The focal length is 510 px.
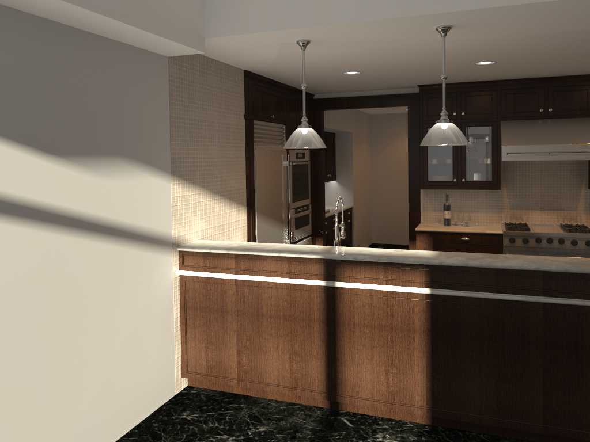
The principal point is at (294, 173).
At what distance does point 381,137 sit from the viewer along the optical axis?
10103 millimetres

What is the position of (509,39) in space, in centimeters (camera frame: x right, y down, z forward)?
(158, -99, 376)

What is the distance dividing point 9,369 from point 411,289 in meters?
2.25

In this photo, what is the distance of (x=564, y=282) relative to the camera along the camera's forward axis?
9.60ft

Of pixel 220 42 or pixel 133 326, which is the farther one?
pixel 220 42

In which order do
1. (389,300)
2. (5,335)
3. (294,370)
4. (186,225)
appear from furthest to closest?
(186,225)
(294,370)
(389,300)
(5,335)

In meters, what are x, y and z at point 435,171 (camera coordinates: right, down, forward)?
(1.67, -0.02, 6.07)

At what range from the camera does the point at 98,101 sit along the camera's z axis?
3.02 m

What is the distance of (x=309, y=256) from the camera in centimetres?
343

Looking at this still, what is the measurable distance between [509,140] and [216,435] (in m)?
4.19

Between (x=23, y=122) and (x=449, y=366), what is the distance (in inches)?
110

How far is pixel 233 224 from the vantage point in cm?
464

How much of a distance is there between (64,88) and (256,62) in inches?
79.6

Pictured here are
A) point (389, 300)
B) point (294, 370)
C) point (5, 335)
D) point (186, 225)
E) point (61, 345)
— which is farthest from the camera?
point (186, 225)

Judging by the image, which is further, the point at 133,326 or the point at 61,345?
the point at 133,326

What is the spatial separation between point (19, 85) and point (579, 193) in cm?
570

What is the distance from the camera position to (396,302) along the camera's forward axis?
3.27 m

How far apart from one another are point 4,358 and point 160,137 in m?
1.69

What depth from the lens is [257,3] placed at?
3441 millimetres

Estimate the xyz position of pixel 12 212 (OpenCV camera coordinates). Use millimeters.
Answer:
(-1368, 190, 2468)

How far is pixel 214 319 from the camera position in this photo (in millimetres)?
3733

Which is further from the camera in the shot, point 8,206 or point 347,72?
point 347,72

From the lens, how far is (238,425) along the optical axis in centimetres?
332
